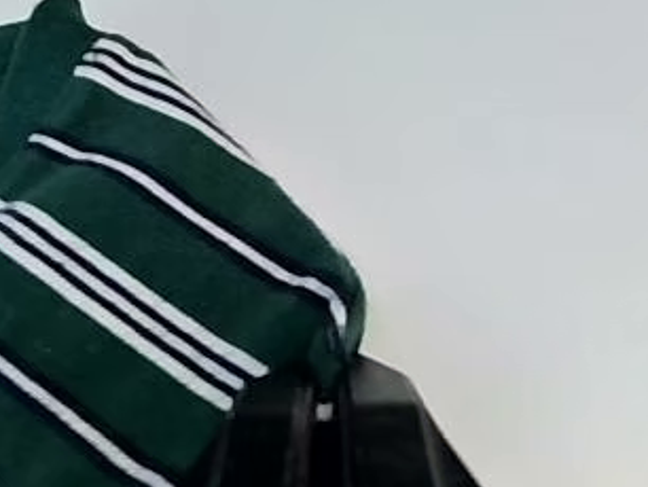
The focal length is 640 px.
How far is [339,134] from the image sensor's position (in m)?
0.136

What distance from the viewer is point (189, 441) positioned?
97 millimetres

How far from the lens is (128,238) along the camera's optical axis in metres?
0.117

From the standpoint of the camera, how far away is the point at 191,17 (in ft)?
0.545

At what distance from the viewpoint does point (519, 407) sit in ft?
0.332

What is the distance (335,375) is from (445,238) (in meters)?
0.046

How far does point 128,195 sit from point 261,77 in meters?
0.046

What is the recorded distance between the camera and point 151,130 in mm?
129

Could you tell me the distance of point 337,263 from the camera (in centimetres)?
10.9

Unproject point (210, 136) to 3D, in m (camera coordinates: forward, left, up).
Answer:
(0.126, 0.022, 0.020)

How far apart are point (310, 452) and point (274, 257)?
4.5cm

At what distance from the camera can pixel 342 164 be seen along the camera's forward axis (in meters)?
0.131

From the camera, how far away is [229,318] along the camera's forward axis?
0.106 meters

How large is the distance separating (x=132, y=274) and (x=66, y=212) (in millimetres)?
20

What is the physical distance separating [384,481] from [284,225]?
58 millimetres

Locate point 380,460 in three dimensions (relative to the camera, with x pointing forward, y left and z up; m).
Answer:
(0.065, -0.006, -0.023)

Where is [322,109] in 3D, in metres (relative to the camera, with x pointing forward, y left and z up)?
(0.140, 0.000, 0.028)

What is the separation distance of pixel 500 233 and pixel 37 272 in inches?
3.32

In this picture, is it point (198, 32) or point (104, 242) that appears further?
point (198, 32)
